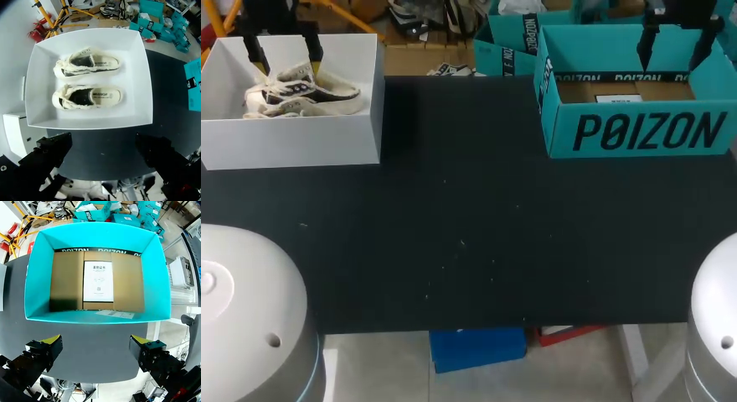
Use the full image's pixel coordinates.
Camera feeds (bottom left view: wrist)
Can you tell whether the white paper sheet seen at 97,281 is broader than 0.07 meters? yes
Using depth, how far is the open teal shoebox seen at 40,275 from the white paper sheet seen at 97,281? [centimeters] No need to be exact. 21 centimeters
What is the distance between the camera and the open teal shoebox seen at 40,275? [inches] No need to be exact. 10 inches
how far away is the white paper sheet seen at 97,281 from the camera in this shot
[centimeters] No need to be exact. 35 centimeters
